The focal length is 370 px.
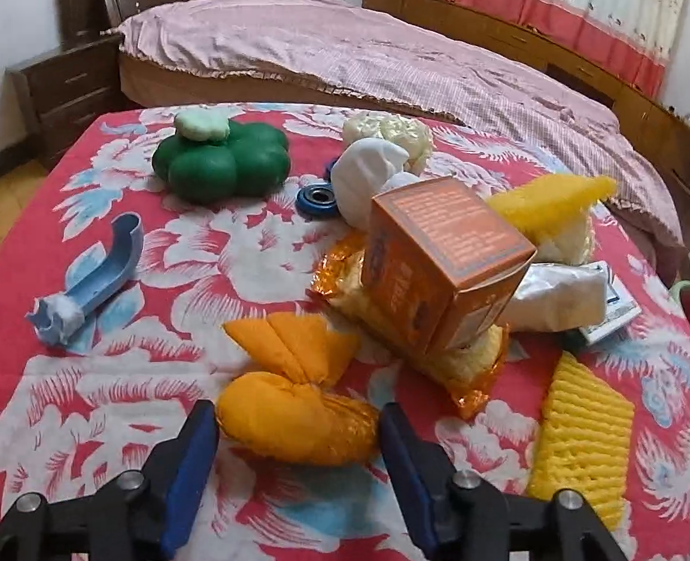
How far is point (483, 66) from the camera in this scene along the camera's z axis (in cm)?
120.6

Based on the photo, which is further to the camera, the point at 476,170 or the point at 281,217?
the point at 476,170

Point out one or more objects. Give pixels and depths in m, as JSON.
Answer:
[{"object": "red floral cloth", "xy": [125, 457], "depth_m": 0.107}, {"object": "yellow snack bag", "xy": [474, 364], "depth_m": 0.142}, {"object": "orange carton", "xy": [447, 258], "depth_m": 0.111}, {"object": "green flower-shaped cushion", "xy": [219, 162], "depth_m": 0.206}, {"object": "orange crumpled wrapper", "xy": [297, 416], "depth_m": 0.109}, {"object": "blue bearing", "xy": [316, 199], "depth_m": 0.225}]

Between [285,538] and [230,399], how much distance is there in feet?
0.17

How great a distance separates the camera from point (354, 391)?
14.6 cm

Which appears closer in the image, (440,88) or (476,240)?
(476,240)

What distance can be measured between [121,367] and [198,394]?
0.125 ft

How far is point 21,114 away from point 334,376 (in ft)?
6.20

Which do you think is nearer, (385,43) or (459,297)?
(459,297)

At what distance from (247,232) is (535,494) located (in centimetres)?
19.6

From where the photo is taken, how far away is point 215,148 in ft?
0.69

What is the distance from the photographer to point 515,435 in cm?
14.3

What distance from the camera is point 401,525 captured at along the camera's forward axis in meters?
0.11

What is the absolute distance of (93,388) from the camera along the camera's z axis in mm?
122

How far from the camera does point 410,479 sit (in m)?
0.08

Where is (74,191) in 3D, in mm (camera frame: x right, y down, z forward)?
(-194, -71, 211)

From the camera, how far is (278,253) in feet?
0.64

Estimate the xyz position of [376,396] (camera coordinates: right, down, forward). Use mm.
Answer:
(14, 47, 146)
